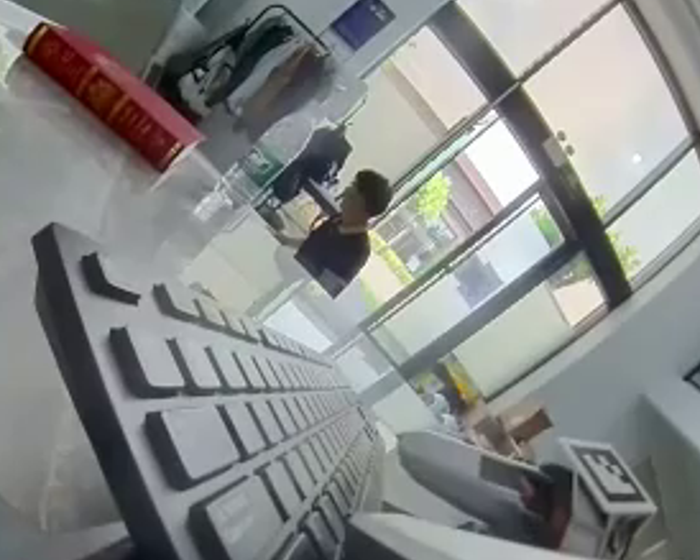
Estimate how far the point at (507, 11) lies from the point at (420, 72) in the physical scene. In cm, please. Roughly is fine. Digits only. 103
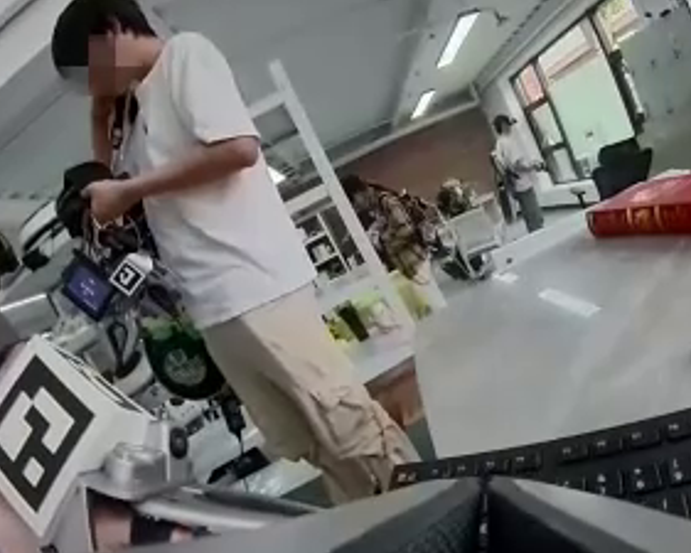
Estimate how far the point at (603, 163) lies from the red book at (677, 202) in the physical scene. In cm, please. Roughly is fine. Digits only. 245
